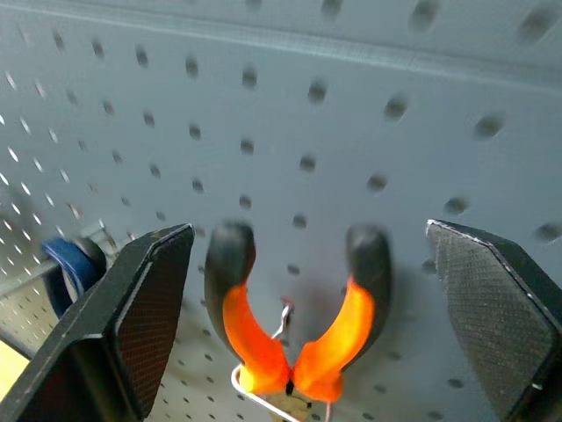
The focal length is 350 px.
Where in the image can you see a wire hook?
(255, 398)

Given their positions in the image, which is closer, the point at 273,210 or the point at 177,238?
the point at 177,238

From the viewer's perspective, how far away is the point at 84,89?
14.5cm

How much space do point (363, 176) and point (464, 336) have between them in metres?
0.054

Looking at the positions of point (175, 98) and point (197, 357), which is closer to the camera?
point (175, 98)

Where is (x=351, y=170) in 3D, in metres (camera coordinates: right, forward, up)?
(0.024, 0.114, 0.012)

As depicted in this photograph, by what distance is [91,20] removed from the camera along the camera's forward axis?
126mm

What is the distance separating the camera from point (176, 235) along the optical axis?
87 millimetres

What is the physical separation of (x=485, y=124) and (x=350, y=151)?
1.47 inches

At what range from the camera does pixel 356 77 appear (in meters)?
0.100

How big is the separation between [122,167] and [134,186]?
0.40 inches

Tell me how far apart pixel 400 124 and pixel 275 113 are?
0.040 metres

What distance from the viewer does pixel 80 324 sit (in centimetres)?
5.8

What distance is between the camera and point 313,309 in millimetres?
151

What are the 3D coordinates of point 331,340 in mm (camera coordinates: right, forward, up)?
(18, 115, -44)

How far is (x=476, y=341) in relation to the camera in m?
0.078

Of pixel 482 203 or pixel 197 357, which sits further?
pixel 197 357

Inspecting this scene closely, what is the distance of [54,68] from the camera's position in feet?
0.482
